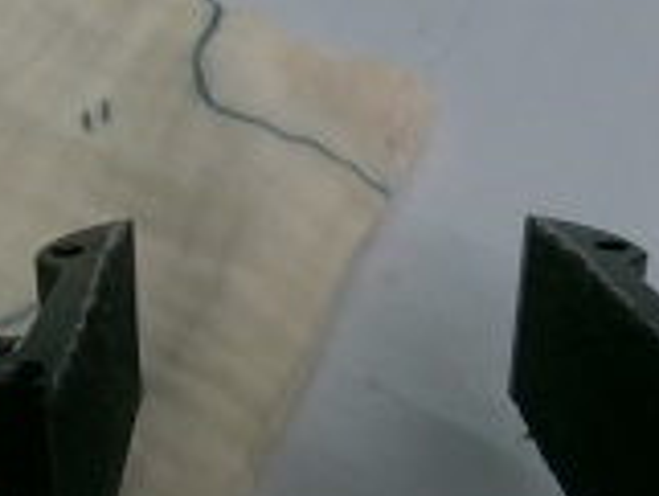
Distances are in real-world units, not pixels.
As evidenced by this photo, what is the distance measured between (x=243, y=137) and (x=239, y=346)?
0.112ft

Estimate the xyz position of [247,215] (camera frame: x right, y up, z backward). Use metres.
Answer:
(-0.012, 0.005, -0.127)

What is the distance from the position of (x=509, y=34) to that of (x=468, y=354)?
2.25 inches

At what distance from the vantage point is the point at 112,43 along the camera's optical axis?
142 millimetres

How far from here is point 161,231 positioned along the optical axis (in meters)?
0.125

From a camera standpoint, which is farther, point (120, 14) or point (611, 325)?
point (120, 14)

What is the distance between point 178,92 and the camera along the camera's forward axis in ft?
0.451

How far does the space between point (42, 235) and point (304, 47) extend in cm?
5.2

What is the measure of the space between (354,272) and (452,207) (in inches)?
0.71

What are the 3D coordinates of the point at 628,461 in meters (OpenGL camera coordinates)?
(0.025, -0.018, -0.078)

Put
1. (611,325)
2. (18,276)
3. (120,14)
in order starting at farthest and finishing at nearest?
(120,14)
(18,276)
(611,325)

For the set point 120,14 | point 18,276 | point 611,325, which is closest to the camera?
point 611,325

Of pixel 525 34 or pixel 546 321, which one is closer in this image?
pixel 546 321

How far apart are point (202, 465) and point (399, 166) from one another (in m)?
0.053

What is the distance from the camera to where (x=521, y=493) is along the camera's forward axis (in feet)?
0.362

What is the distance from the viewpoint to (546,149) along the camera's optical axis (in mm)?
136

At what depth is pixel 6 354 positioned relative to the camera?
73mm

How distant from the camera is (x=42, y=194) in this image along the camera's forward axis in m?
0.127

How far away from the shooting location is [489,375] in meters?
0.118

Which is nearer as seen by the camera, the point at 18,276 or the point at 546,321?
the point at 546,321

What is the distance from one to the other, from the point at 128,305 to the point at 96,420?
0.020 metres

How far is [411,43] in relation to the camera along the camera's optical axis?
0.145 meters

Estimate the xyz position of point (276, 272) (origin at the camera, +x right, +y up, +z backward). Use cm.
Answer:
(-0.8, -0.3, -12.3)
